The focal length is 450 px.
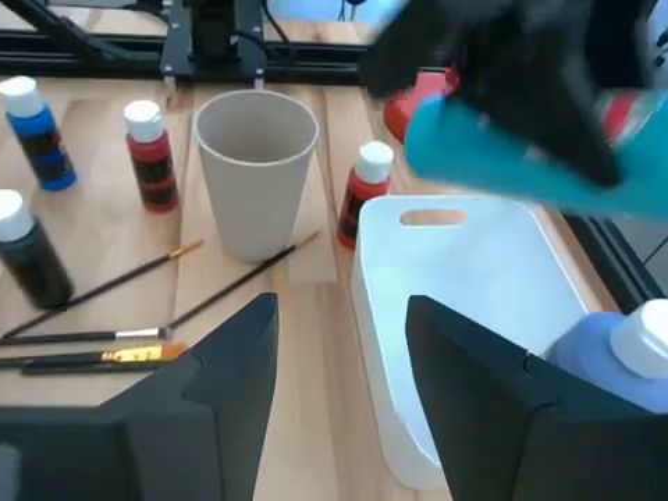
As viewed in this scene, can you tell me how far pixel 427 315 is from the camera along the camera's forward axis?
93mm

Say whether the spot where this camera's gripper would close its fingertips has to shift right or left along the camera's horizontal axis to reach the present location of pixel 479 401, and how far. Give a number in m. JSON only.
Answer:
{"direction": "right", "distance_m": 0.019}

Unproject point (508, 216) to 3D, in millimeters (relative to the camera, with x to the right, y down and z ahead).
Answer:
(137, -27, 363)

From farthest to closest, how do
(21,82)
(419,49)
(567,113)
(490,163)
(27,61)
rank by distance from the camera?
1. (27,61)
2. (21,82)
3. (490,163)
4. (567,113)
5. (419,49)

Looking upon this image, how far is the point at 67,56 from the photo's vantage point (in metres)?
0.512

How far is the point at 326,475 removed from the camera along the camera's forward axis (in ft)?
0.951

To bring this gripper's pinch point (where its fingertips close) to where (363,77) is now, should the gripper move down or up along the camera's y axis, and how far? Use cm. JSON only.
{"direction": "up", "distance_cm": 8.5}

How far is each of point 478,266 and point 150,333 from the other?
0.277 metres

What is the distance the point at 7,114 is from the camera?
13.73 inches

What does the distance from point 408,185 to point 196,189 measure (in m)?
0.217

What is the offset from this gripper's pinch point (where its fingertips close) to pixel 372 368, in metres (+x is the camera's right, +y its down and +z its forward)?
(0.023, 0.065, 0.213)

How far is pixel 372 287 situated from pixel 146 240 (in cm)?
20.0

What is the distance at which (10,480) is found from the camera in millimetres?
34

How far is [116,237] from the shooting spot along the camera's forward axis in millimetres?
383

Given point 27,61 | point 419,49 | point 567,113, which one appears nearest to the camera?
point 419,49

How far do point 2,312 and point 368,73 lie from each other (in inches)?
12.81

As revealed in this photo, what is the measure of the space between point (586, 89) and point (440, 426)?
15.0 cm

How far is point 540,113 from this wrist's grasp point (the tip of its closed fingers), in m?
0.133

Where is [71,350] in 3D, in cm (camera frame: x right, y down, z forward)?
(-19.1, 7.2, 31.5)

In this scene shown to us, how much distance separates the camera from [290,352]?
0.340 m

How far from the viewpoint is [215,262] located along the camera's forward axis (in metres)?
0.383

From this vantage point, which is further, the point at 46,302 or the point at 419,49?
the point at 46,302

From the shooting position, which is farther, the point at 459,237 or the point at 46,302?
the point at 459,237

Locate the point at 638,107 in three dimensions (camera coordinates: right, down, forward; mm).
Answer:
(129, -61, 198)

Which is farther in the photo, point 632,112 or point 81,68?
point 81,68

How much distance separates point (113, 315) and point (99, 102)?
0.289 metres

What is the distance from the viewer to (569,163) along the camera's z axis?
0.194 metres
